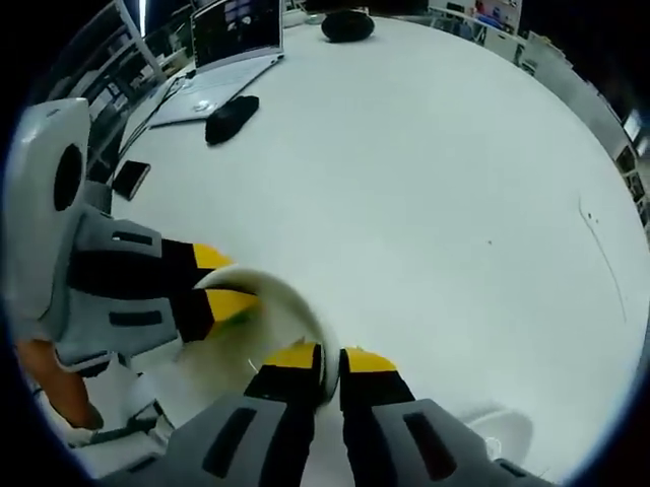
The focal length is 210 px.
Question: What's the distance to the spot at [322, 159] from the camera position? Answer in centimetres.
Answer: 21.1cm

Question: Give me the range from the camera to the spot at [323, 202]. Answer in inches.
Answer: 7.6in

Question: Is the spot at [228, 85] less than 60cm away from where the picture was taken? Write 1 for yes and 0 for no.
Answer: 1

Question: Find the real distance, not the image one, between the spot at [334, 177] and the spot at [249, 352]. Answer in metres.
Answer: 0.169m

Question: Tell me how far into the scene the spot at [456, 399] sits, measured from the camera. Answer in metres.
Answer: 0.117m

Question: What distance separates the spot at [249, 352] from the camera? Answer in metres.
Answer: 0.122m

